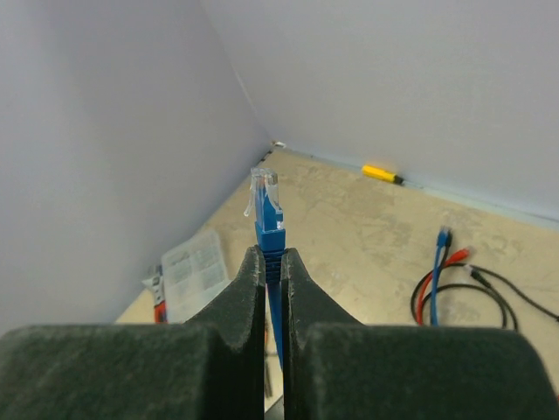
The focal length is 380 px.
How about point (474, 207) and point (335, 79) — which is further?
point (335, 79)

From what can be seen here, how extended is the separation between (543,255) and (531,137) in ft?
0.585

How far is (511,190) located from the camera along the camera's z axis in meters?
0.621

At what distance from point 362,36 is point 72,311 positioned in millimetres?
777

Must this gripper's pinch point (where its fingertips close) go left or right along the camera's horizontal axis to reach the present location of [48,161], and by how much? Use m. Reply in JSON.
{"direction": "left", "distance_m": 0.416}

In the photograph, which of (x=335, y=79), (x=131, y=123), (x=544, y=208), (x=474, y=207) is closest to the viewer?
(x=544, y=208)

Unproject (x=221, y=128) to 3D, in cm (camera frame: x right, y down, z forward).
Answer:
(-14.2, -19.8, 92.7)

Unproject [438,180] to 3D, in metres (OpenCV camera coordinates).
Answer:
(0.301, -0.055, 0.716)

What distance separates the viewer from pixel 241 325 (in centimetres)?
7.6

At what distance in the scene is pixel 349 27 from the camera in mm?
603

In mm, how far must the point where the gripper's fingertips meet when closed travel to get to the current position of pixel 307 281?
44

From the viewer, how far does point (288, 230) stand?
0.799 meters

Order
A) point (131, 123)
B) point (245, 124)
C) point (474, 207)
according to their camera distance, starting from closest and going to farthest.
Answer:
point (474, 207)
point (131, 123)
point (245, 124)

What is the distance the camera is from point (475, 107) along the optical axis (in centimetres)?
55.8

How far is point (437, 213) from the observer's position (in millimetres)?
687

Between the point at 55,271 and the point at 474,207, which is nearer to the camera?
the point at 474,207

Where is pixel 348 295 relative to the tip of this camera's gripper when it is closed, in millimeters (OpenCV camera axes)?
(121, 119, 506)

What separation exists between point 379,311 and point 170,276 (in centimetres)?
42.9

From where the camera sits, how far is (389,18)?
0.545 metres

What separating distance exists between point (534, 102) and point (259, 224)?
51.6cm

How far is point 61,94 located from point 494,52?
27.00 inches

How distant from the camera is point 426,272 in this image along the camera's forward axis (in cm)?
62.1

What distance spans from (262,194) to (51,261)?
0.748 metres

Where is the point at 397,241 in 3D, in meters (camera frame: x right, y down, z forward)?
(0.213, 0.056, 0.682)

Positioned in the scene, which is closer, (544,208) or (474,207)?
(544,208)

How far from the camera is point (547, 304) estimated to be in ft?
1.711

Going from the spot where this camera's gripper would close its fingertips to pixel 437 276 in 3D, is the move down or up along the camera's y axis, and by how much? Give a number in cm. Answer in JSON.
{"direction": "down", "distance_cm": 7.7}
